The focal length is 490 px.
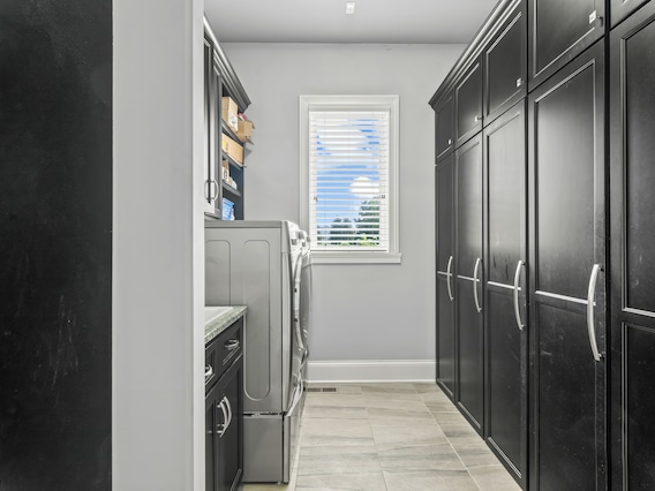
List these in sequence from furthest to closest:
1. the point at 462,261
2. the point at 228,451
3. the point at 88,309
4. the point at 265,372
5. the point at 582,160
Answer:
the point at 462,261, the point at 265,372, the point at 228,451, the point at 582,160, the point at 88,309

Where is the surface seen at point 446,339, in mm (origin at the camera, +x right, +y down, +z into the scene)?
(905, 712, 3683)

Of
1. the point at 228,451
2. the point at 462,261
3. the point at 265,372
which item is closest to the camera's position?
the point at 228,451

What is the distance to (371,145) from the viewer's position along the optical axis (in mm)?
4183

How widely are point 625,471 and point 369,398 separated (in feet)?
7.87

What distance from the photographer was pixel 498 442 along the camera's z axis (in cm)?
249

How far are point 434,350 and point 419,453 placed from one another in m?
1.56

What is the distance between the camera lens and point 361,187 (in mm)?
4188

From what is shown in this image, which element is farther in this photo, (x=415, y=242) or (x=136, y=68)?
(x=415, y=242)

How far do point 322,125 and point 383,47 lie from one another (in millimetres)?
829

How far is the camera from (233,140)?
12.3 feet

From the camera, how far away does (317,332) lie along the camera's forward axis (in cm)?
415

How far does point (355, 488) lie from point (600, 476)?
3.65 ft

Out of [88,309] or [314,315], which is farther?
[314,315]

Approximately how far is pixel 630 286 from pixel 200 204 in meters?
1.20

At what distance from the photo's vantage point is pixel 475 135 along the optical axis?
2.88 meters

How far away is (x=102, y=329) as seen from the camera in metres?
0.78

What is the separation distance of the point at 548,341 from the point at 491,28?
1623mm

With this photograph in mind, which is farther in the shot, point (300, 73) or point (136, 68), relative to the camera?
point (300, 73)

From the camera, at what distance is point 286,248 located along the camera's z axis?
2374 mm

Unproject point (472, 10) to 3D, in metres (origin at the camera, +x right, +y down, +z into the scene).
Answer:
(1.06, -1.72, 3.56)

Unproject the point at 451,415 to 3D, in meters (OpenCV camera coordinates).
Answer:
(0.83, 1.14, 3.27)

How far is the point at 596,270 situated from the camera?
4.94ft
